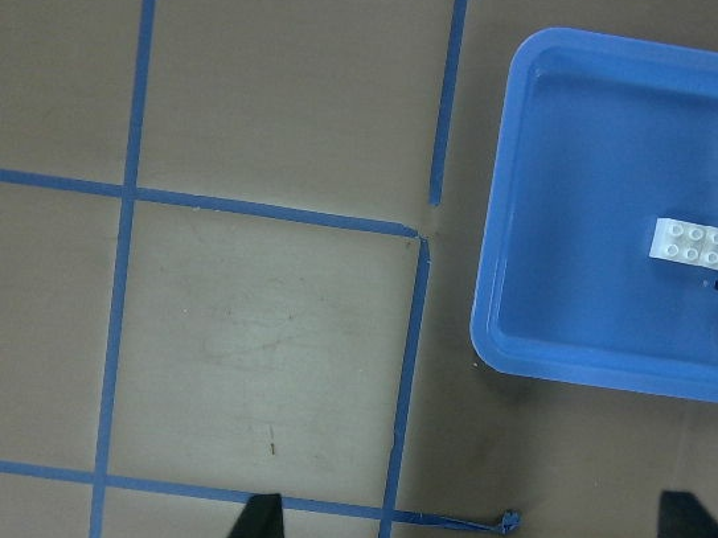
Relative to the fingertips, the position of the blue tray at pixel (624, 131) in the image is higher.
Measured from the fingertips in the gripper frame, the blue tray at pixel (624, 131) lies 15 cm right, 14 cm up and 35 cm forward.
